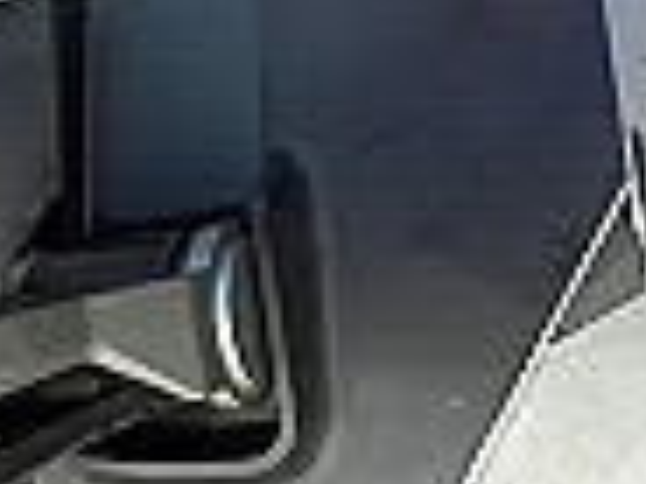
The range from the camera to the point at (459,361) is 40.8 centimetres.
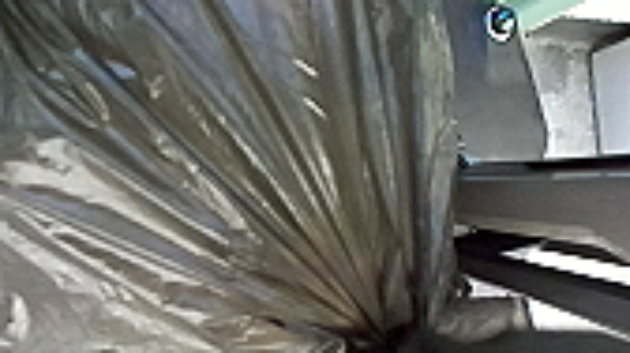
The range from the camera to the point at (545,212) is 19.0 centimetres.
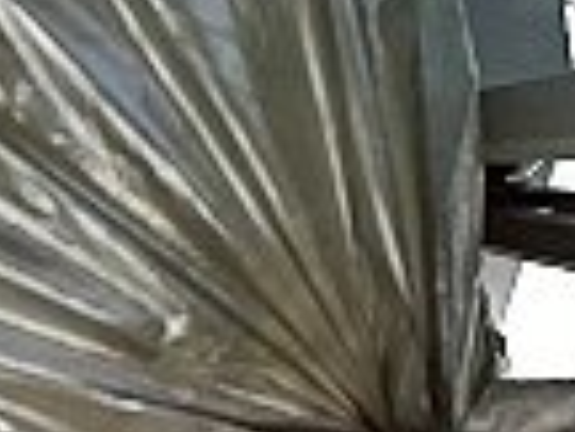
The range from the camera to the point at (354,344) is 12.9 centimetres.
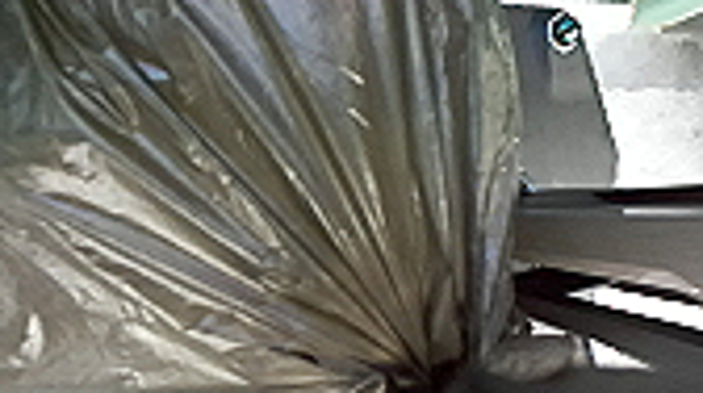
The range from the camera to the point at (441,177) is 13.9 centimetres.
